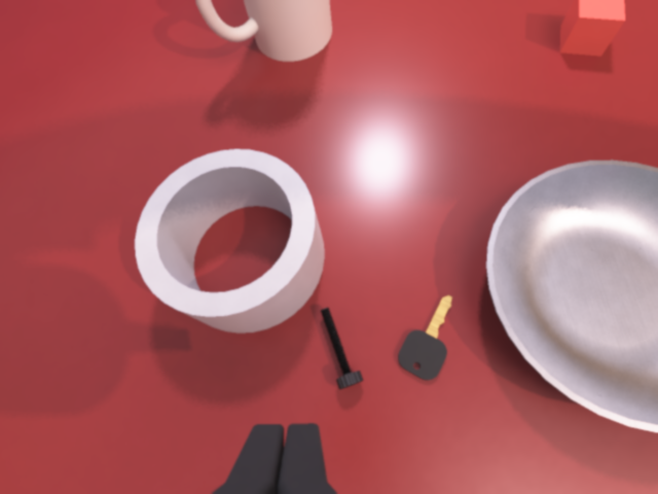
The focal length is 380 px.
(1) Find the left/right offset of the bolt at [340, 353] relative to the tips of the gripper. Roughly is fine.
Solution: About 2 cm right.
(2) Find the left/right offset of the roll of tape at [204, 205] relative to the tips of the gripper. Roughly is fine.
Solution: About 6 cm left.
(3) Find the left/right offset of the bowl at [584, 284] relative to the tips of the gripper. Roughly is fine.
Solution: About 16 cm right.
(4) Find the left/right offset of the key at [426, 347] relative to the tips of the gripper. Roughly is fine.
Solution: About 7 cm right.
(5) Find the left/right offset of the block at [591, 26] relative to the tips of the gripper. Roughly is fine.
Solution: About 20 cm right.
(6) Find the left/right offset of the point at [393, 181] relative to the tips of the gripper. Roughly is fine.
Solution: About 6 cm right.
